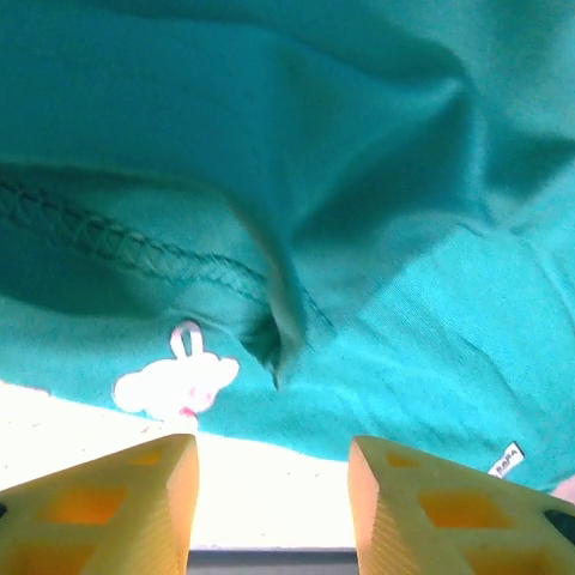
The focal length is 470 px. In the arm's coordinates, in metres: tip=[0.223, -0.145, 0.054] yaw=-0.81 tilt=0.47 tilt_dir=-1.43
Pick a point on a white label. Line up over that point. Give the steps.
White label: pixel (513, 455)
Spot straight below the gripper: (214, 322)
Error right in the image ≈ 0.160 m
Error up in the image ≈ -0.168 m
Image right, in the arm's axes = (cos(yaw), sin(yaw)) = (cos(-0.81), sin(-0.81)) = (0.689, -0.724)
Image up, in the arm's axes = (-sin(yaw), cos(yaw)) = (0.724, 0.689)
Move = error right · image right + error up · image up = 0.160 · (0.689, -0.724) + (-0.168) · (0.724, 0.689) = (-0.011, -0.232) m
Target = tip + move = (0.223, -0.145) + (-0.011, -0.232) = (0.212, -0.377) m
Length of the move = √((-0.011)² + (-0.232)²) = 0.232 m
Lined up to begin with (within 0.02 m)? 0.232 ≥ 0.02, so no
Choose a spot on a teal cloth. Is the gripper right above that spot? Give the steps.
Teal cloth: pixel (388, 197)
Spot straight below the gripper: (214, 322)
Error right in the image ≈ 0.047 m
Error up in the image ≈ 0.025 m
Image right, in the arm's axes = (cos(yaw), sin(yaw)) = (cos(-0.81), sin(-0.81)) = (0.689, -0.724)
Image up, in the arm's axes = (-sin(yaw), cos(yaw)) = (0.724, 0.689)
Move = error right · image right + error up · image up = 0.047 · (0.689, -0.724) + 0.025 · (0.724, 0.689) = (0.050, -0.017) m
Target = tip + move = (0.223, -0.145) + (0.050, -0.017) = (0.273, -0.162) m
Length of the move = √(0.050² + (-0.017)²) = 0.053 m
Lined up (within 0.02 m)? 0.053 ≥ 0.02, so no
